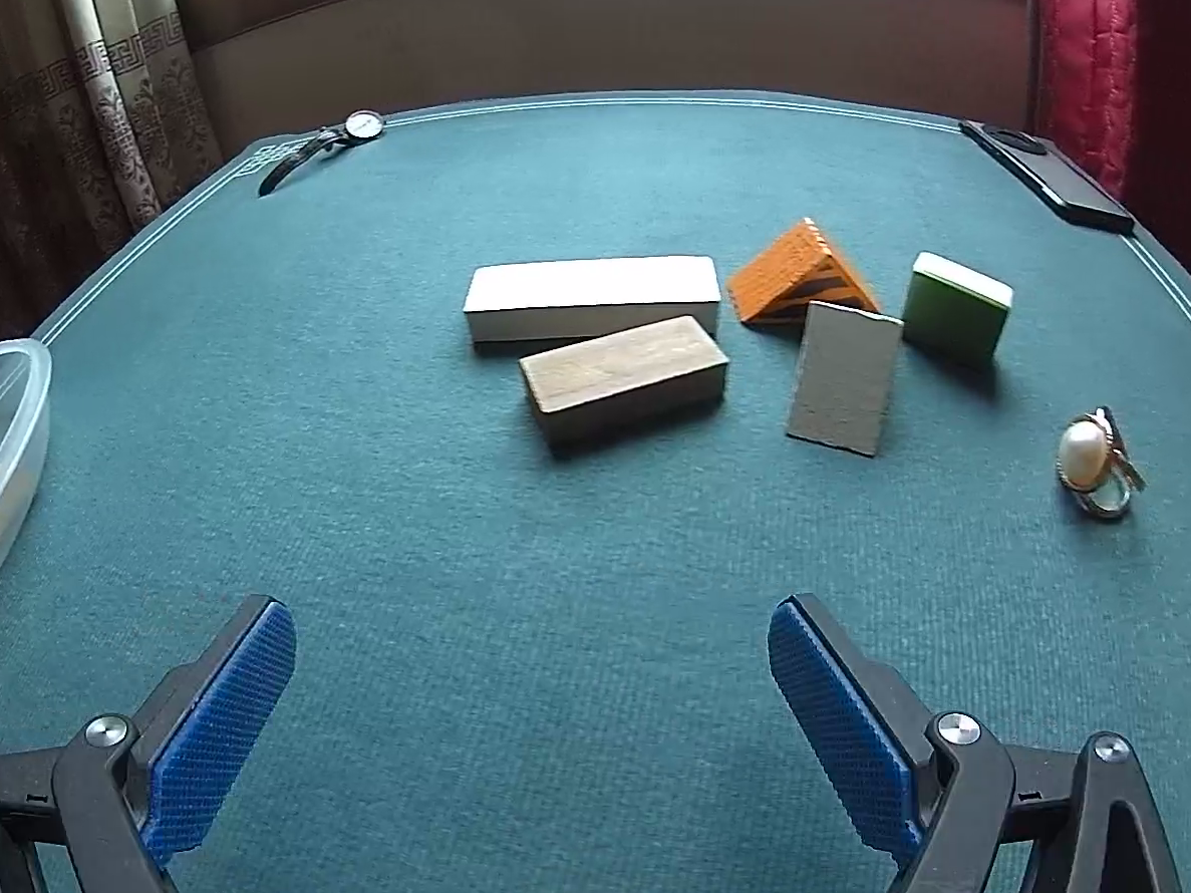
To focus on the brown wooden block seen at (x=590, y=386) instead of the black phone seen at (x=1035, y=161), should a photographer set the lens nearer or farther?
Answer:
nearer
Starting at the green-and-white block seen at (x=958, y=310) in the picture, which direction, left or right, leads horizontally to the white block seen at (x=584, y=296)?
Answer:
left
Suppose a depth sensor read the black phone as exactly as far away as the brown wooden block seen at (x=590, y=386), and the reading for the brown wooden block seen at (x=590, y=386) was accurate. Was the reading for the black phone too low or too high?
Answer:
too low
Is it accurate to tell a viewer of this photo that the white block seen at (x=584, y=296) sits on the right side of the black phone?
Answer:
no
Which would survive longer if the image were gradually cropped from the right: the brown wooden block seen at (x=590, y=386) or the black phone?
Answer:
the brown wooden block
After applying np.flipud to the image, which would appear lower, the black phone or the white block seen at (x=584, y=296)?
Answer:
the black phone
